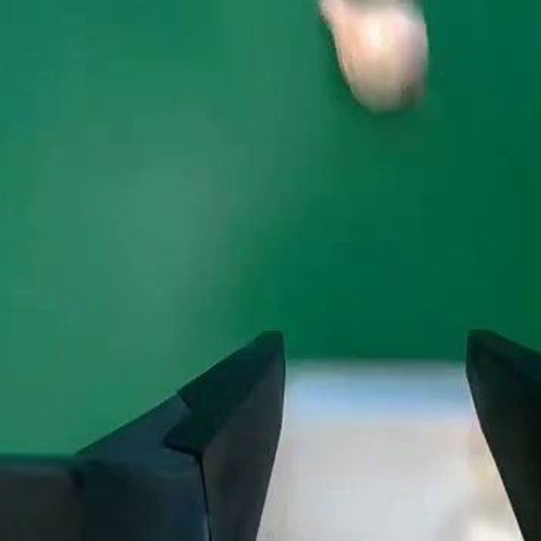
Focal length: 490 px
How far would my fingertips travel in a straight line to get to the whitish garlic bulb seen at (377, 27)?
Around 6.5 in, I'd say.
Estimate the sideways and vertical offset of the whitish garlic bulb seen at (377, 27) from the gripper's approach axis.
You'd move 0.4 in right and 3.4 in up.
